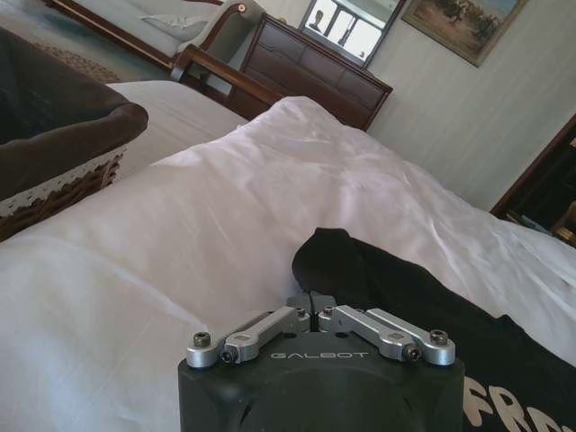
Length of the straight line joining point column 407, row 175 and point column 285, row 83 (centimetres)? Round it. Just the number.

187

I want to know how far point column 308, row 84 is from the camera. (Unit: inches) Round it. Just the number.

105

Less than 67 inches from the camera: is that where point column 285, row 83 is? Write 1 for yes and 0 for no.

0

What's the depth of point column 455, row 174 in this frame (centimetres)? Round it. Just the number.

323

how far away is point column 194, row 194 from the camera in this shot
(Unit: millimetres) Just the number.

315

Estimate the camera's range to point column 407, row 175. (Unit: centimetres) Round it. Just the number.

109

